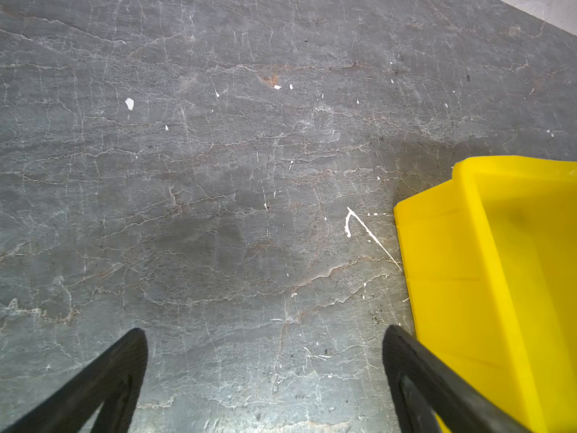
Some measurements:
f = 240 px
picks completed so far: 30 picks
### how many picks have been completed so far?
30 picks

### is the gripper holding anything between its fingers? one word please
no

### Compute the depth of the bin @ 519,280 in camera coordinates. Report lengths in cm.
Approximately 25.9 cm.

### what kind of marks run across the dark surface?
thin cracks and pale scratches

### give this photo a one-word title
workspace

